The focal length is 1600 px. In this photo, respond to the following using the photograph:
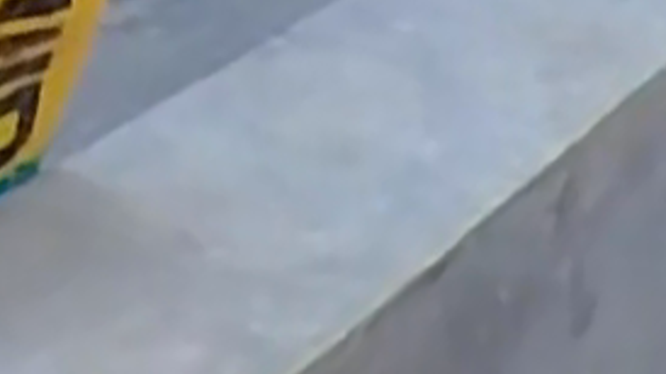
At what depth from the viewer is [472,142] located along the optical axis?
2.199 feet

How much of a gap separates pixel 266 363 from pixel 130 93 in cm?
35.1

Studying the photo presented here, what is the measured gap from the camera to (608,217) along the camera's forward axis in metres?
0.74

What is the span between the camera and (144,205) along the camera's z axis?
0.64 meters

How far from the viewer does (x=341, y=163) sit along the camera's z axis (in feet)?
2.17

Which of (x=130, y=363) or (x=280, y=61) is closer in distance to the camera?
(x=130, y=363)

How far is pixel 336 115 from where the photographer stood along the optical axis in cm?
69.7

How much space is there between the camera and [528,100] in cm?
70.0

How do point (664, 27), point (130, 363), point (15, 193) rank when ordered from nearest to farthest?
point (130, 363), point (15, 193), point (664, 27)

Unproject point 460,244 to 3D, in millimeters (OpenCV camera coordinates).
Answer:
(49, 22, 617)

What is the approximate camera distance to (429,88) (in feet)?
2.34

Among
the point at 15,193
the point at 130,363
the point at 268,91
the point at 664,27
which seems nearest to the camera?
the point at 130,363

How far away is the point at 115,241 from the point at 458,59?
0.21 m

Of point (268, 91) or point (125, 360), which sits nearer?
point (125, 360)

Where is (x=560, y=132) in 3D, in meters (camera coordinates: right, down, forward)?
(0.097, -0.023, 0.678)

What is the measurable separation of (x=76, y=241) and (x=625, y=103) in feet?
0.83

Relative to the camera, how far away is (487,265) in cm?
64.0

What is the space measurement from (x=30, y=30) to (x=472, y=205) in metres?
0.18

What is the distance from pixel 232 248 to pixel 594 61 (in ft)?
0.71

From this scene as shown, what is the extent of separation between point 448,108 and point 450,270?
0.11 meters

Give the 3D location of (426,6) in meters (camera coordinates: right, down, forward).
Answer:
(0.047, -0.090, 0.798)

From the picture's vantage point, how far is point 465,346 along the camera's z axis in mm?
649
